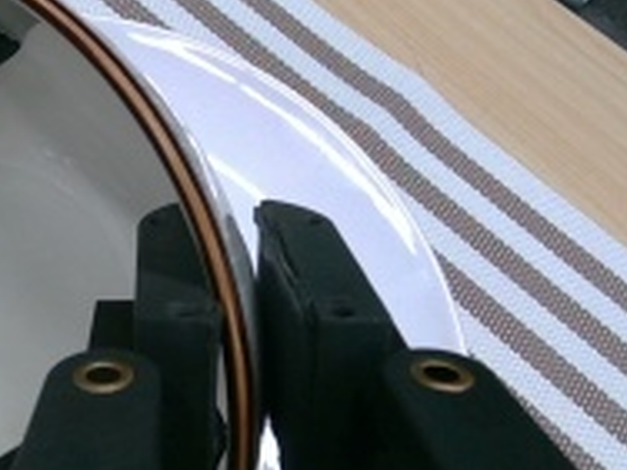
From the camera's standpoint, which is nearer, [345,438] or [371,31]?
[345,438]

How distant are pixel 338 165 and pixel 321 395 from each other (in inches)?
6.07

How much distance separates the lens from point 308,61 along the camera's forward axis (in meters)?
0.270

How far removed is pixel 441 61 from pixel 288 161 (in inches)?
4.20

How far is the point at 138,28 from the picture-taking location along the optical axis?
0.718 feet

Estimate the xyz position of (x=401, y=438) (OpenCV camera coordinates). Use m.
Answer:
(0.007, 0.017, 0.065)

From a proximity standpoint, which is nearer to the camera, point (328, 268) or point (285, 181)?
point (328, 268)

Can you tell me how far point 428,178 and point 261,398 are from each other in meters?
0.190

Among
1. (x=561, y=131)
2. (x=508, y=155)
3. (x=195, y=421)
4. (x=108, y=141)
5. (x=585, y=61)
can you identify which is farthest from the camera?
(x=585, y=61)

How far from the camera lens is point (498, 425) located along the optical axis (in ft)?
0.213

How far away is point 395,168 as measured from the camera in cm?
25.9

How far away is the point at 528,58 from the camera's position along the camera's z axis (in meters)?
0.322

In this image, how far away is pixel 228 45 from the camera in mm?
259

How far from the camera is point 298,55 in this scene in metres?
0.270

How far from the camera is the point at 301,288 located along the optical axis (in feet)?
0.264

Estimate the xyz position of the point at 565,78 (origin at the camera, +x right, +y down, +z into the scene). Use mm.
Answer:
(101, -65, 325)

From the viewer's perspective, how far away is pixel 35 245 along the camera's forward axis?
0.411 feet

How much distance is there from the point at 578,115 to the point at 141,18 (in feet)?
0.586

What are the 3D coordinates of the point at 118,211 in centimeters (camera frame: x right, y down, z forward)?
(-3.2, -0.4, 11.7)

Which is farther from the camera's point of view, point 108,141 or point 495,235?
point 495,235

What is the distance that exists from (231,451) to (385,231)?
149mm

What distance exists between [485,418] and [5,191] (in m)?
0.091

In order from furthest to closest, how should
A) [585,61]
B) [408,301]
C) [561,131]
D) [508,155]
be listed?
[585,61] > [561,131] > [508,155] > [408,301]
